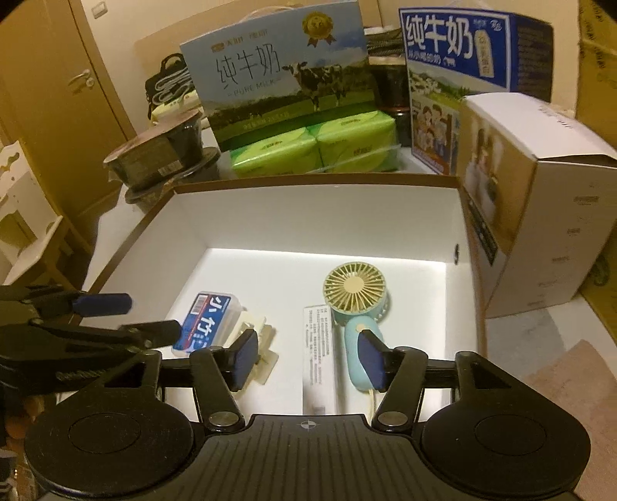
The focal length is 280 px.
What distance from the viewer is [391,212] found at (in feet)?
0.920

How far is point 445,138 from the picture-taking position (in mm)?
367

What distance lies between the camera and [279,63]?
0.349 meters

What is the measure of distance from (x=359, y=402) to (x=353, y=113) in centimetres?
42.3

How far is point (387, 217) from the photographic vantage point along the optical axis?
0.286 meters

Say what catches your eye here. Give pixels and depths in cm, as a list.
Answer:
- fan [357,305]: 26.3 cm
- carton [319,358]: 23.0 cm

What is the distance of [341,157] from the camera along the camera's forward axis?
0.417 metres

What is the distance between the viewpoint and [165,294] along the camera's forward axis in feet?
1.135

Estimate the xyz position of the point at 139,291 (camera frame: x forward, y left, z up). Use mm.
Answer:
(303, 201, -29)

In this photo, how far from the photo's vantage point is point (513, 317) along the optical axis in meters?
0.245

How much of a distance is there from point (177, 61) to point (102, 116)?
22.02 inches

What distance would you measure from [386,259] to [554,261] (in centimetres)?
19.3

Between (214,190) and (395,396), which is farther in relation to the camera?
(214,190)

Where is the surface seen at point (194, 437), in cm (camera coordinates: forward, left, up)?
(5.0, 2.4, -3.6)

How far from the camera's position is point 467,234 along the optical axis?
0.195 metres

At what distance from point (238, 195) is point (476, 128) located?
0.849ft

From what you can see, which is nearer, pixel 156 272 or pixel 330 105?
pixel 156 272

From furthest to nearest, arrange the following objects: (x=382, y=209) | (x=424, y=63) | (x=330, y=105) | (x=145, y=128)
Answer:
(x=145, y=128) > (x=330, y=105) > (x=424, y=63) > (x=382, y=209)
